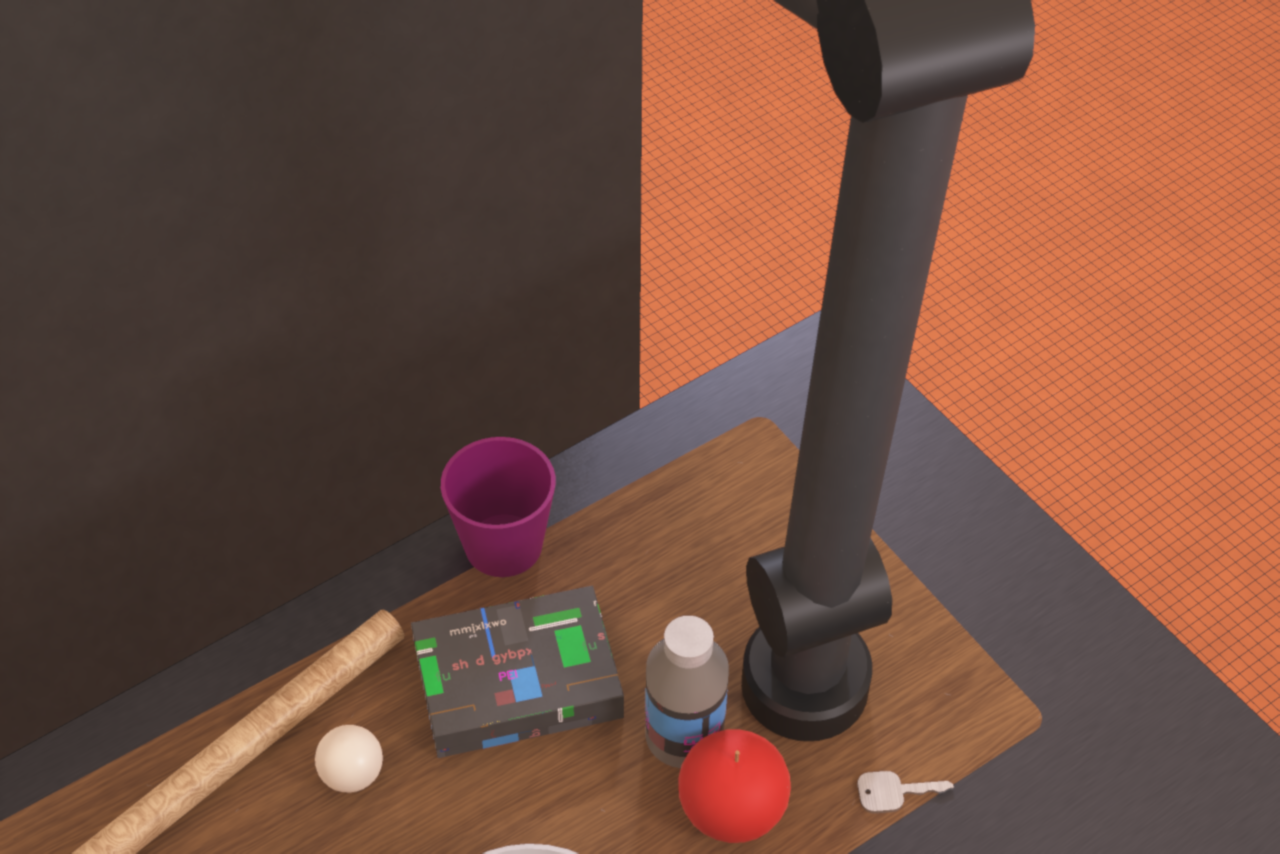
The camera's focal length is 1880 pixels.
Relative to the camera, the bottle at 684,690 sits at a depth of 117 cm.
Relative to the camera, the ball at 348,758 sits at a depth of 119 cm.
Relative to the camera, the key at 891,791 sits at a depth of 122 cm.
Relative to the camera, the cup at 499,498 sits at a depth of 135 cm.
Relative to the camera, the spot at 1058,98 sits at a depth of 288 cm.
